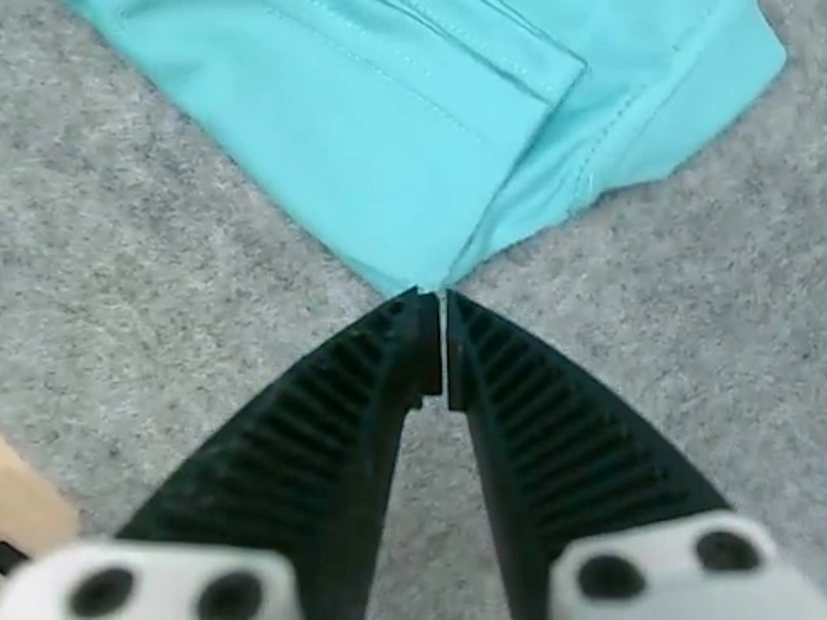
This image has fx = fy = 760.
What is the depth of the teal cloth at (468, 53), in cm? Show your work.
Real size ≈ 18.3 cm
Edge pixels: (121, 53), (782, 53)
Size in the image = 782 - 121 = 661 px
Depth = focal length * real size / size in the image = 760 * 18.3 / 661 = 21.0 cm
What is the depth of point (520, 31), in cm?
21.2
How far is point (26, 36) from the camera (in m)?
0.200
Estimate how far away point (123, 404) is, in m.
0.242
